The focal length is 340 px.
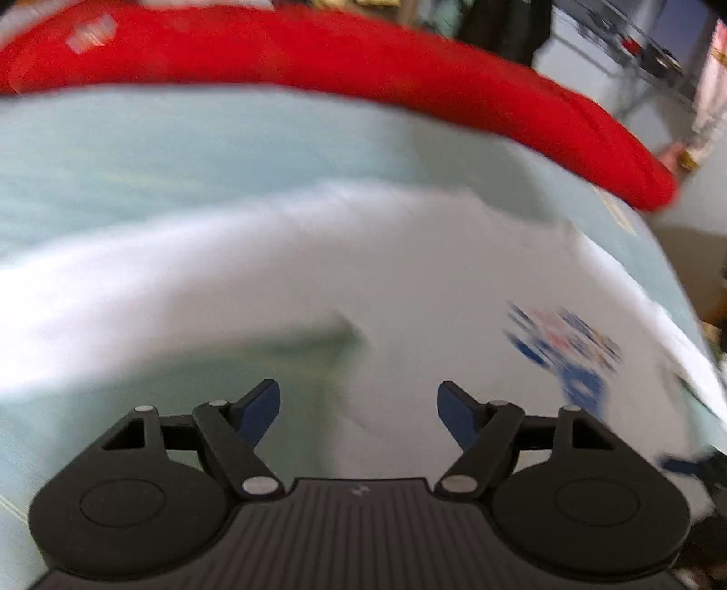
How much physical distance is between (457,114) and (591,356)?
0.423 m

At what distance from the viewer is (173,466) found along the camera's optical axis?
0.060 m

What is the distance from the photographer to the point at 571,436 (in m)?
0.071

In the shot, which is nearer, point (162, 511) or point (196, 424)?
point (162, 511)

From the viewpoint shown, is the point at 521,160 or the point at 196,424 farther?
the point at 521,160

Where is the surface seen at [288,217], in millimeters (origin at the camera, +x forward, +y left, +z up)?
(262, 56, 71)

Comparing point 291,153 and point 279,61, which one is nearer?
point 291,153

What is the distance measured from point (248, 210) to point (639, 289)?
524mm

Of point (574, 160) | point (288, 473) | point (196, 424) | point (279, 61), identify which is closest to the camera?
point (196, 424)

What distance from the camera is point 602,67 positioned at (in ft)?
4.867

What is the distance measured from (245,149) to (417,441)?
323mm

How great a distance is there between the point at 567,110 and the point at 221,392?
2.475 feet

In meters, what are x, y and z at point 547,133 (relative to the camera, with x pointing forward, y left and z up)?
(0.494, -0.348, 0.318)

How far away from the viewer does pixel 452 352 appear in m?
0.221

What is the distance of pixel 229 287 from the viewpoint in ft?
0.687

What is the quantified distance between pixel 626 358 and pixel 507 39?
49.45 inches

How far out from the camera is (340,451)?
0.551 ft

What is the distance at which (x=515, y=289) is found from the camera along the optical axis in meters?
0.278

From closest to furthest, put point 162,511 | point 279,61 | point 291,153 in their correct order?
point 162,511 → point 291,153 → point 279,61

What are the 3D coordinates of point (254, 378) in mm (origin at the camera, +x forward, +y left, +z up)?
(183, 59, -41)

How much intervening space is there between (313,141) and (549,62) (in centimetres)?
231.8

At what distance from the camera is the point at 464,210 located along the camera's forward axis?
1.069 ft

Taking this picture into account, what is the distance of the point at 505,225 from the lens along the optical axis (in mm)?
336
